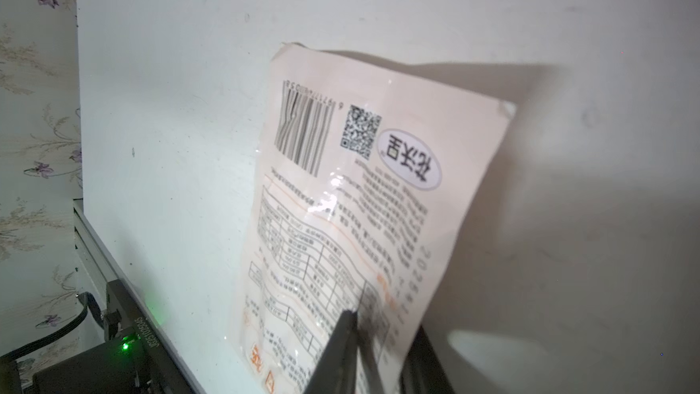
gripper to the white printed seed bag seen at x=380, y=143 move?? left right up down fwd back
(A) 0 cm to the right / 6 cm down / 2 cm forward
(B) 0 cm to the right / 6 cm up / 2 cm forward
B
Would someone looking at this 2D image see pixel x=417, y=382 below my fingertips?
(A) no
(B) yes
B
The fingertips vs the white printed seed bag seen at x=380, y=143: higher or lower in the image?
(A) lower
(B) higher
A
